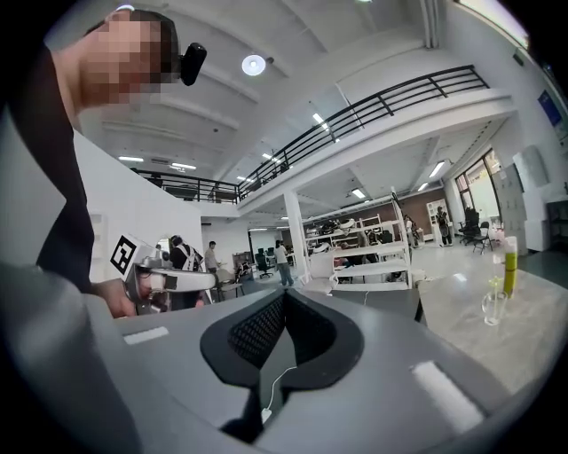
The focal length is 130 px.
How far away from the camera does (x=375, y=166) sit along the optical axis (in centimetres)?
289.3

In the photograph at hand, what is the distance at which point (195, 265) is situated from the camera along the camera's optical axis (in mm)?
1413

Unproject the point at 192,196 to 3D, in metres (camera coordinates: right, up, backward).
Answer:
(-3.377, 0.971, -4.167)

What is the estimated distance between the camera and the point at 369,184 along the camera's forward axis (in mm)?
3979

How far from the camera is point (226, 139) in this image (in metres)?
5.164

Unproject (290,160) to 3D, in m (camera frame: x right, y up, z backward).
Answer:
(0.132, 1.953, -3.942)

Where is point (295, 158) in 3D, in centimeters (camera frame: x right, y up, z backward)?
(29.0, 198.7, -382.6)

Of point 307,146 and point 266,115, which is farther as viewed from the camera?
point 266,115

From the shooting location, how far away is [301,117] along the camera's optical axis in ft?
15.246

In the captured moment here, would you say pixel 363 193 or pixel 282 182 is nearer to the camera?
pixel 282 182

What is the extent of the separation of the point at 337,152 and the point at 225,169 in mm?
5378

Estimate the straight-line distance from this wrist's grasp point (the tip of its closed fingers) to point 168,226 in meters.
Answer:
2.667

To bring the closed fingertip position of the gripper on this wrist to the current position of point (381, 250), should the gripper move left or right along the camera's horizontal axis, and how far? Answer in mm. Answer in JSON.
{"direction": "right", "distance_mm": 1718}

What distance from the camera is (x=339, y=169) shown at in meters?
2.459

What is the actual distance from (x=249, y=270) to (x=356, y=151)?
16.774ft

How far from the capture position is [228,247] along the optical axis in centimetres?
501.5

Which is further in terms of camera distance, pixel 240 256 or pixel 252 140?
pixel 240 256

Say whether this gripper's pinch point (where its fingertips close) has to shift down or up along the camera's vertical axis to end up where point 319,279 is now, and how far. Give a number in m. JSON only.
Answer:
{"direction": "down", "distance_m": 0.933}

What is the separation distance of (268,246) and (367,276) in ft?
13.778

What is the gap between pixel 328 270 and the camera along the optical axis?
2112 millimetres

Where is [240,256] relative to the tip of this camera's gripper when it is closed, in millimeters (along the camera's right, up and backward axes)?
(-1854, -1311, -5120)

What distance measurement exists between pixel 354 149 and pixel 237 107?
15.293ft

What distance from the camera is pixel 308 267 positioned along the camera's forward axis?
2.901m

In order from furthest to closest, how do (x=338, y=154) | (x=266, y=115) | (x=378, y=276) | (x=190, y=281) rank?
(x=266, y=115)
(x=378, y=276)
(x=338, y=154)
(x=190, y=281)

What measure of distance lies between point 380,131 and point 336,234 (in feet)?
6.641

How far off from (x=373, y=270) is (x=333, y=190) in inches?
113.34

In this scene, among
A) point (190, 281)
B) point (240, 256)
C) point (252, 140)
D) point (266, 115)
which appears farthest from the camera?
point (240, 256)
